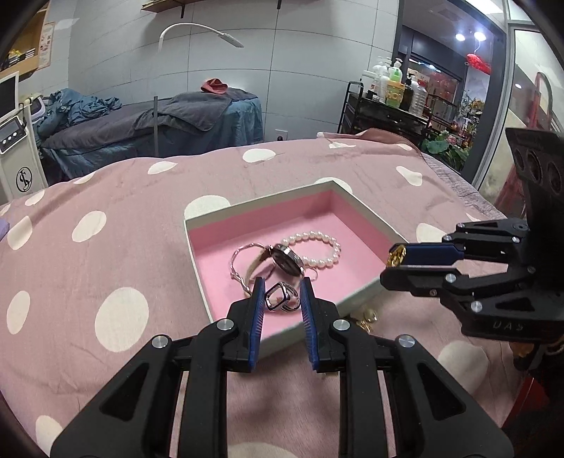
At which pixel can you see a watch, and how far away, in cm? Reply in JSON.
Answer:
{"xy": [282, 259], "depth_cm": 20.6}

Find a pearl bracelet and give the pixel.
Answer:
[317,247]

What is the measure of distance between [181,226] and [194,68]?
1.450 metres

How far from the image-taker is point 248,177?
1.191 ft

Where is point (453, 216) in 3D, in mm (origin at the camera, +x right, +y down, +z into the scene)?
(317, -21, 309)

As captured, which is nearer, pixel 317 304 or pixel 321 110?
pixel 317 304

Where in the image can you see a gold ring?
[396,254]

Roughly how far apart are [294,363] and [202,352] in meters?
0.120

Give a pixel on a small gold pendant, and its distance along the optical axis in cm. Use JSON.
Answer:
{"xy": [367, 317], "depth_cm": 18.6}

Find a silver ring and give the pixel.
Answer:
(280, 302)

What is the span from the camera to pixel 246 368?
66 mm

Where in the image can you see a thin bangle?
[240, 257]

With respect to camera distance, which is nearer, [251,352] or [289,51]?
[251,352]

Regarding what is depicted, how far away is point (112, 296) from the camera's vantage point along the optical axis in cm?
16.6

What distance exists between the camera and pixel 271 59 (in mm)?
1043

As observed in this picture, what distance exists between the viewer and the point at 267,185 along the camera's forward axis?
0.347 m

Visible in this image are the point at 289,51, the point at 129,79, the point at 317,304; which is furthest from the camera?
the point at 129,79

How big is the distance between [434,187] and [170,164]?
554mm

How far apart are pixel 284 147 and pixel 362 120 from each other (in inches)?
21.64

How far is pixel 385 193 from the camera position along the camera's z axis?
1.116 feet

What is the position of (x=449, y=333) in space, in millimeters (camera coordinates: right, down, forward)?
(177, 111, 156)

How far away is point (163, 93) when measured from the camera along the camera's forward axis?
121.4cm

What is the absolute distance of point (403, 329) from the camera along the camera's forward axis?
6.73 inches
